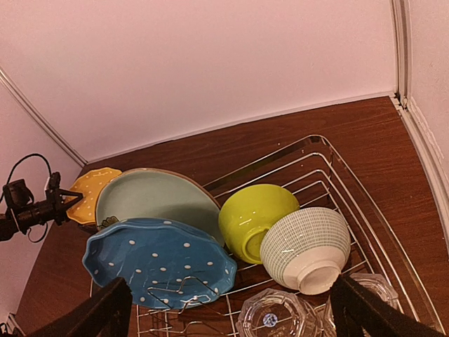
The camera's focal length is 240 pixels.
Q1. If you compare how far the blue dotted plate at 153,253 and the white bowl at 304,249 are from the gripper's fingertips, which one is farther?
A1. blue dotted plate

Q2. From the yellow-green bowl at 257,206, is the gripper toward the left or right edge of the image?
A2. left

